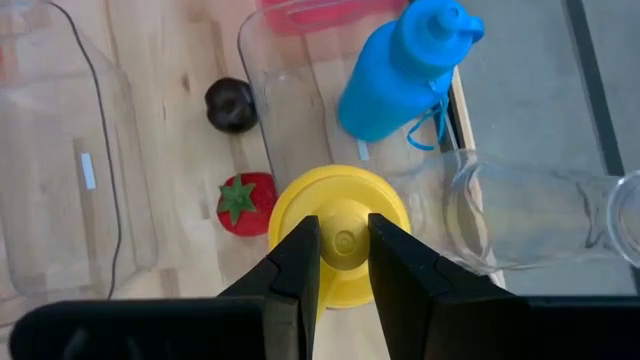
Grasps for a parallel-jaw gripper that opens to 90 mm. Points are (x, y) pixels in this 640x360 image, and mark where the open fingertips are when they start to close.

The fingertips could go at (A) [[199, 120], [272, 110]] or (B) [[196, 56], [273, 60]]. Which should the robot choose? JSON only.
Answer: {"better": "A", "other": "off_balance"}

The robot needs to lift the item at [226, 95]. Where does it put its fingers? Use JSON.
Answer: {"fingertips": [[198, 107], [270, 95]]}

